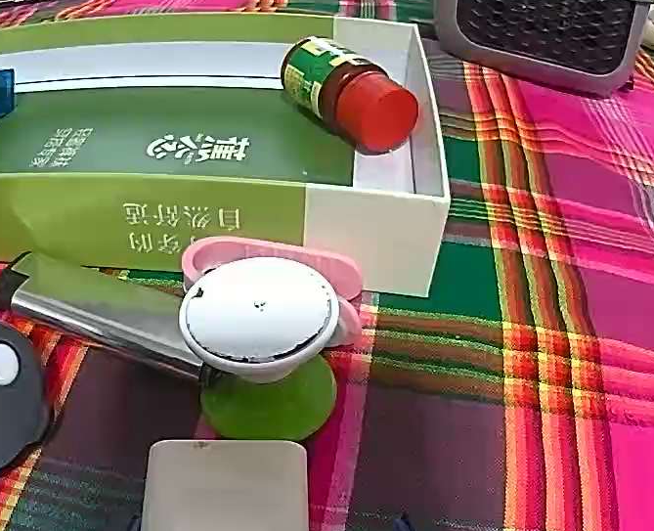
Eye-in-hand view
Q: Which one's further back, the spot at <215, 386> or the spot at <125, 136>? Answer in a sentence.
A: Of the spot at <215, 386> and the spot at <125, 136>, the one with the larger depth is the spot at <125, 136>.
Q: Tell me how far into the scene the spot at <396, 508> sits, measured from the camera. Answer in a sentence.
A: From the viewpoint of this photo, the spot at <396, 508> is 0.125 m away.
Q: Tell me the distance between the camera and the spot at <78, 286>. Answer in a sentence.
A: The camera is separated from the spot at <78, 286> by 0.156 m.
Q: If you measured straight from the spot at <462, 123> to the spot at <125, 136> with a ruler, what would you get? Answer in a sentence.
A: Between the spot at <462, 123> and the spot at <125, 136>, the distance is 0.146 m.
